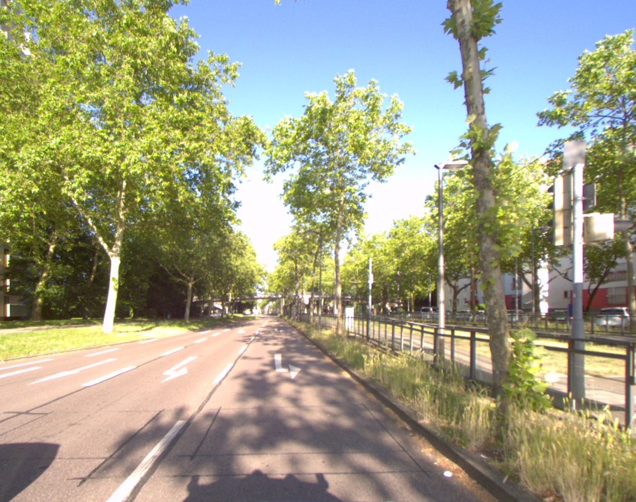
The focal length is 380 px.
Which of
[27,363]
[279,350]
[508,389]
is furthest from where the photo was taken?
[279,350]

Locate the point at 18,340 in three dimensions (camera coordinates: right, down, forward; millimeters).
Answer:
(-13439, 3814, 14559)

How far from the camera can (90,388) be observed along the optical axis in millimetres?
7678

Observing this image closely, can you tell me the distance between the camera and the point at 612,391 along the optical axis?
7.29 metres

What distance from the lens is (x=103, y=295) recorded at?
3761 cm

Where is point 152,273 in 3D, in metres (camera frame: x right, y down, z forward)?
(-24.46, 3.03, 51.88)

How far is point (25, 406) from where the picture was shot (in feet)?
19.9

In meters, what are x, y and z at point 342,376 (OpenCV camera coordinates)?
(0.52, 3.01, 8.83)

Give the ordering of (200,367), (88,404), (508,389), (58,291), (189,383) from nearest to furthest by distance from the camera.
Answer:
(508,389)
(88,404)
(189,383)
(200,367)
(58,291)

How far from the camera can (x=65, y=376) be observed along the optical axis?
30.0 ft

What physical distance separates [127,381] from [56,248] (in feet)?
93.4

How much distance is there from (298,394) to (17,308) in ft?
152

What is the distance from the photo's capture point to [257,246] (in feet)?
247

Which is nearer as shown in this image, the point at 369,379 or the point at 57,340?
the point at 369,379

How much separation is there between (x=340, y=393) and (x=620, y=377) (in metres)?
4.40

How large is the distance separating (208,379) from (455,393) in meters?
5.74

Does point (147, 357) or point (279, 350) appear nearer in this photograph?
point (147, 357)

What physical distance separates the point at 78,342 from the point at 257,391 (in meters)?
13.8

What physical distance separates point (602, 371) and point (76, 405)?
315 inches

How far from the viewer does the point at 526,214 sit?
4717mm

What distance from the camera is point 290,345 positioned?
17.6 metres

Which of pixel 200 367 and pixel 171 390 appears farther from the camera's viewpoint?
pixel 200 367

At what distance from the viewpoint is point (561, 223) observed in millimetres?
6478
